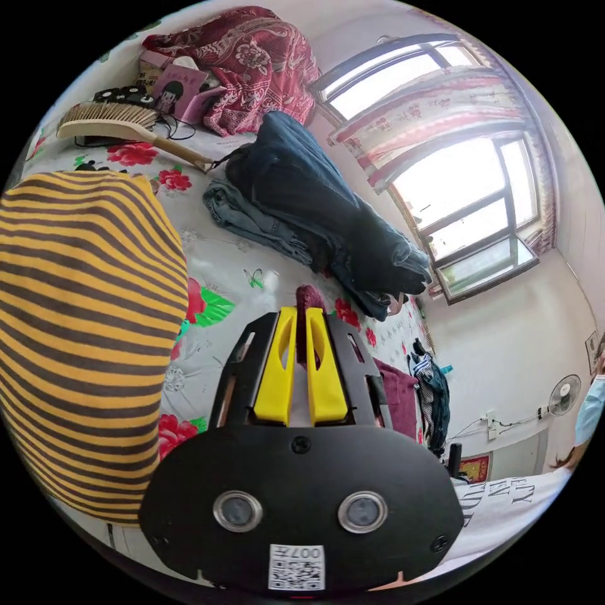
Operator: How far does the camera sit from point column 228, row 312? Roughly is fine.
Robot: 28 cm
Operator: Find the distance between point column 172, row 188 and the camera. Roughly is fine.
Robot: 26 cm
Operator: Would you say point column 263, row 451 or point column 423, row 316 is farther from the camera?
Robot: Point column 423, row 316
Operator: So how far away from us is point column 333, row 205 in this picture? Roughly is fine.
Robot: 39 cm
